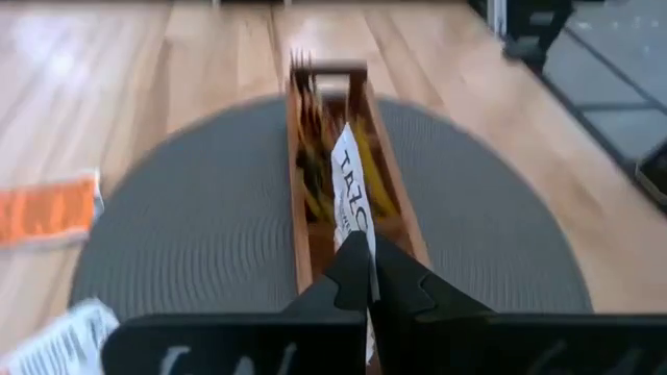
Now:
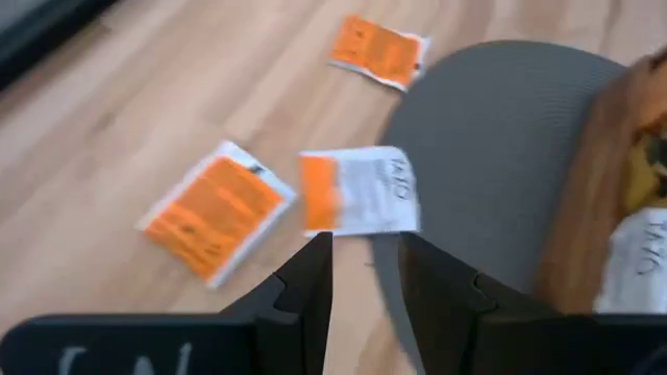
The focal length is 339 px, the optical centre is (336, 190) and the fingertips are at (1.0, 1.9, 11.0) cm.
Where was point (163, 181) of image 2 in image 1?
out of view
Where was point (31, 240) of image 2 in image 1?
out of view
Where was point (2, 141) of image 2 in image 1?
out of view
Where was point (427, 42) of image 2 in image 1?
[98, 172]
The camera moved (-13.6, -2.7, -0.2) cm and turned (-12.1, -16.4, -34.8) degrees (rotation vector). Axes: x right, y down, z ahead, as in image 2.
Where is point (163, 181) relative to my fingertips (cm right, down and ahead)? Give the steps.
Match in image 1: out of view, so can't triangulate
Estimated depth ≈ 22.1 cm
Right of the camera = (x − centre x) × depth / focal length = (163 − 336) × 22.1 / 339 = -11.3 cm
Down from the camera = (y − centre y) × depth / focal length = (181 − 190) × 22.1 / 339 = -0.6 cm
From the fingertips = (right, down, depth) − fingertips = (-11.3, -0.6, 22.1) − (1.0, 1.9, 11.0) = (-12.3, -2.5, 11.1) cm
Between the fingers? no
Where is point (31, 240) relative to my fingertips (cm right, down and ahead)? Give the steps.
Match in image 1: out of view, so can't triangulate
Estimated depth ≈ 19.6 cm
Right of the camera ≈ -17.9 cm
Down from the camera ≈ 2.9 cm
From the fingertips = (right, down, depth) − fingertips = (-17.9, 2.9, 19.6) − (1.0, 1.9, 11.0) = (-18.9, 1.0, 8.6) cm
Between the fingers? no
